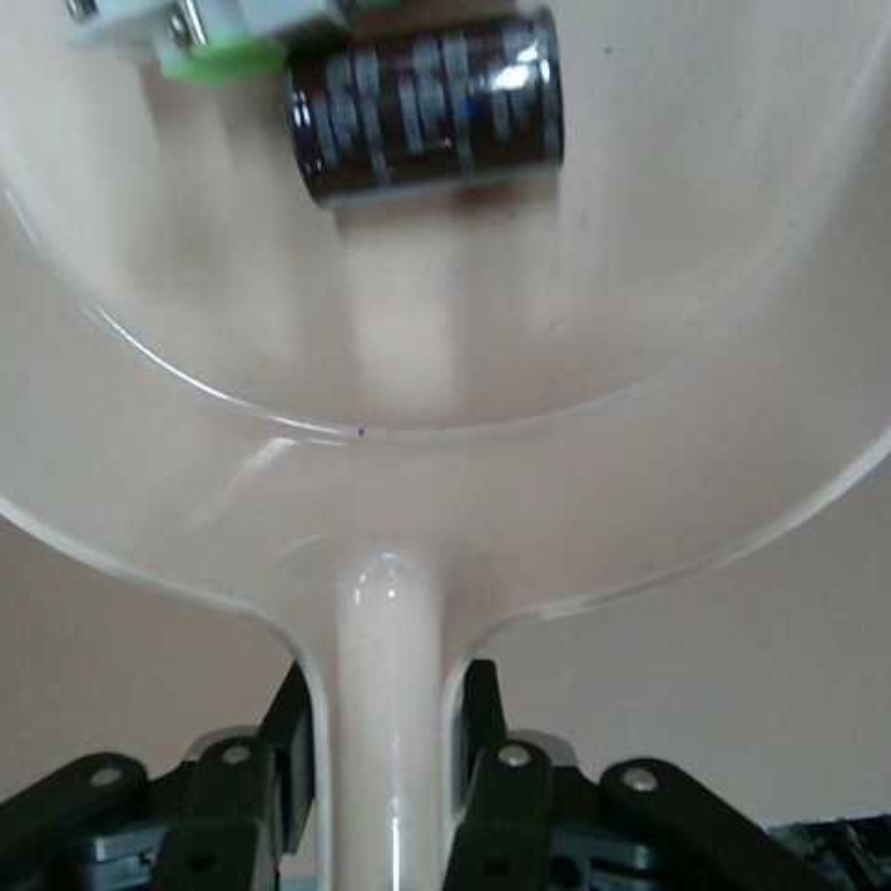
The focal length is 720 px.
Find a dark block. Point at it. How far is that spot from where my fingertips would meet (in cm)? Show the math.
Where the fingertips would meet: pixel (391, 725), depth ~ 16.4 cm
Dark block: pixel (427, 127), depth ~ 14.6 cm
Forward = object depth - fingertip depth = 14.6 - 16.4 = -1.8 cm
Right of the fingertips ~ 0.9 cm
Down from the fingertips ~ -12.9 cm
Total distance = sqrt(forward**2 + right**2 + down**2) = sqrt((-1.8)**2 + 0.9**2 + (-12.9)**2) = 13.1 cm
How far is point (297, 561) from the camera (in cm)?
14.1
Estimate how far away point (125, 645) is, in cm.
45.1
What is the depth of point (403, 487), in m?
0.159
